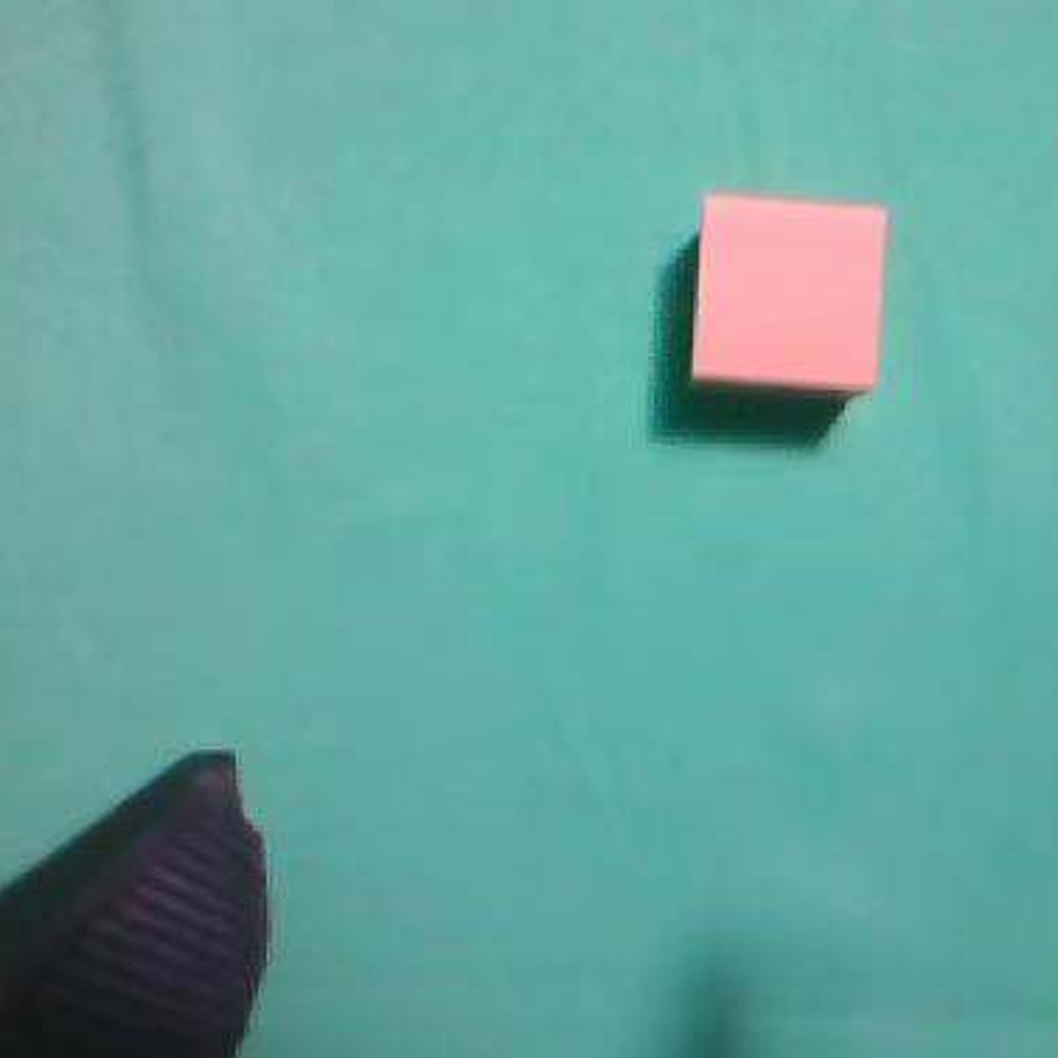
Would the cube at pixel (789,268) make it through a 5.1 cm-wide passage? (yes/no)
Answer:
yes
